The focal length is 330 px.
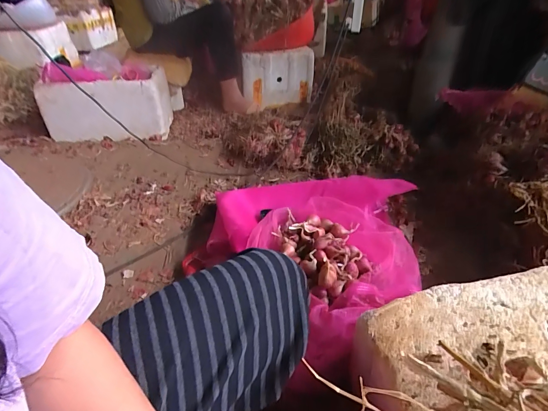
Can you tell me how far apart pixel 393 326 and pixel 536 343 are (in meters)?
0.154

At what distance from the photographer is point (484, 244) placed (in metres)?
0.880

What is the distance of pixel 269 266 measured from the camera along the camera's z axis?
18.54 inches

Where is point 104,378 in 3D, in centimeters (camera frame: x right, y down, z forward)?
(-15.8, 16.1, 30.5)

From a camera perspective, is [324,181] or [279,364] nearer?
[279,364]

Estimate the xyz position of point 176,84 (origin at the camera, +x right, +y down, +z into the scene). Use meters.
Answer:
(-0.517, -0.646, 1.739)

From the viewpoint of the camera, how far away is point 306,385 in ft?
1.894

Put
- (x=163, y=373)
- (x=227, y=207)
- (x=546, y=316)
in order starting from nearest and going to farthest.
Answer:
(x=163, y=373) → (x=546, y=316) → (x=227, y=207)

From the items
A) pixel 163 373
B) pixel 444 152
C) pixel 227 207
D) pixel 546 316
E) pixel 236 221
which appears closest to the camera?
pixel 163 373

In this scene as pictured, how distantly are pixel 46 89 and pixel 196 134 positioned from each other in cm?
62.3

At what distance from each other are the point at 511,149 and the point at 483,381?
0.954m

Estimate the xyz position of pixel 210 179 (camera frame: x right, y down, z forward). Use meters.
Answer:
(-0.235, -0.097, 1.206)

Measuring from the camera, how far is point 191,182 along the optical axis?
120.8cm

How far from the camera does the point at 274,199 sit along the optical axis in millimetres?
1019

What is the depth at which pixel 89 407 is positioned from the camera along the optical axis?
11.12 inches

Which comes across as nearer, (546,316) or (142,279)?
(546,316)

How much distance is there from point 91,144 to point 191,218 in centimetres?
72.1

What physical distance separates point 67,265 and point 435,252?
918 millimetres

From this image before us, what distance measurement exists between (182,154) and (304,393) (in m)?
1.095

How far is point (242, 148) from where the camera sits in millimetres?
1278

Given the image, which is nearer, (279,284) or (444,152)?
(279,284)

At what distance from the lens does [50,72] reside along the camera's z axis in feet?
4.243

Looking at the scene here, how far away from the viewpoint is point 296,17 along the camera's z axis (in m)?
1.679
